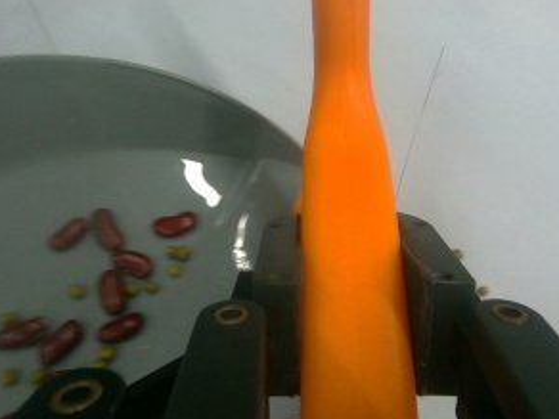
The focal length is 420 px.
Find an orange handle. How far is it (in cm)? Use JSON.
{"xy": [357, 383], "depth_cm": 7.5}
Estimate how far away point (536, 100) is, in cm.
21.2
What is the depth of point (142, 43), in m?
0.200
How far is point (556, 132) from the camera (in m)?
0.204
